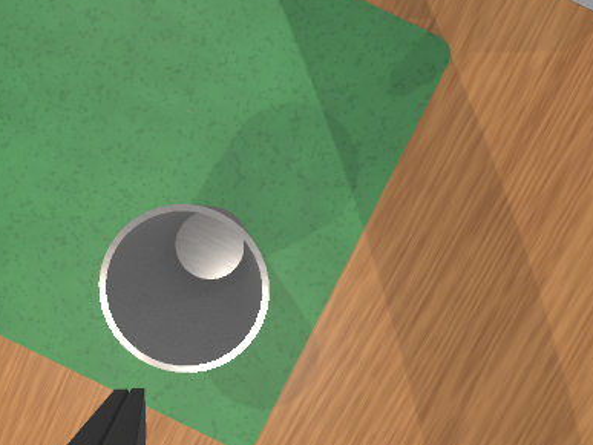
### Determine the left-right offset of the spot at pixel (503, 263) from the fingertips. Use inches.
Right: 8.2in.

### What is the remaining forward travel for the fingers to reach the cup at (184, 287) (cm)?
About 17.3cm.

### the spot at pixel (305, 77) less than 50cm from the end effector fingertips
Yes.

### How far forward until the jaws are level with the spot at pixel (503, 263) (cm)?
About 19.4cm.

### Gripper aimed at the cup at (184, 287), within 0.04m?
Yes.

